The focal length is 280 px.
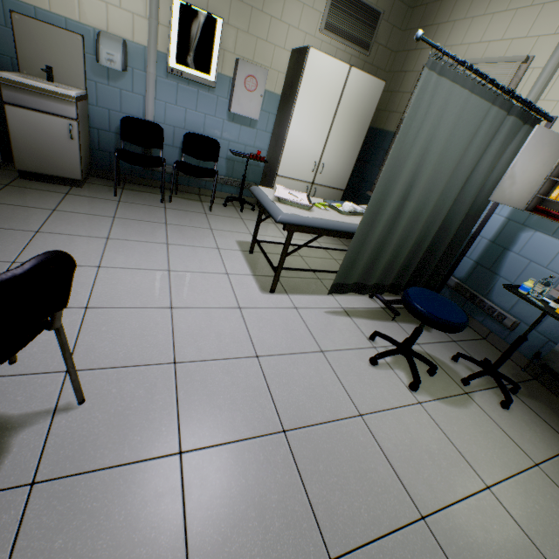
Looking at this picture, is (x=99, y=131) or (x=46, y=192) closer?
(x=46, y=192)

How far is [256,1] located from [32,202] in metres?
3.38

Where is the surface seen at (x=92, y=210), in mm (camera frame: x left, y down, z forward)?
(1942, -711, 2896)

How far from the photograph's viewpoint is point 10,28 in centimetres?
282

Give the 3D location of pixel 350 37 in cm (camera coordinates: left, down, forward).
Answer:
(-98, -333, 385)

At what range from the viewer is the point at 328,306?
2.58 metres

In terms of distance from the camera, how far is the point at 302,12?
11.6ft

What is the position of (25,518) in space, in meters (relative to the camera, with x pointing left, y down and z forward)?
(0.84, 0.79, 0.92)

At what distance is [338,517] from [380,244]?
181 centimetres

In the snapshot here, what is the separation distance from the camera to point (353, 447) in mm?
1452

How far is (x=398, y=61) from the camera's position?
13.4 ft

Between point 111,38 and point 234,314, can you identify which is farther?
point 111,38

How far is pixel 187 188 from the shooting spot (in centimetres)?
421

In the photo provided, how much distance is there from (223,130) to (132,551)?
4.29 m

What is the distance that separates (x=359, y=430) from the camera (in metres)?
1.55

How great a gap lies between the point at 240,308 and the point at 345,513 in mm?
1386

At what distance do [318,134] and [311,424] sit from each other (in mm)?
3653

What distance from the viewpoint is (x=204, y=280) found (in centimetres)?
238

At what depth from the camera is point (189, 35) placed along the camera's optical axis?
3.22 meters

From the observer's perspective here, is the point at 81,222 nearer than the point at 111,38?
Yes

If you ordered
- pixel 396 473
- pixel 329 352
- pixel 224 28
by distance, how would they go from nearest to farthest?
pixel 396 473
pixel 329 352
pixel 224 28

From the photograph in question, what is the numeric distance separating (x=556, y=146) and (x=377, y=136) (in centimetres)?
256

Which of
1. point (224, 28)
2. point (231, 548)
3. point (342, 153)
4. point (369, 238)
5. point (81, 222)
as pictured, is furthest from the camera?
point (342, 153)
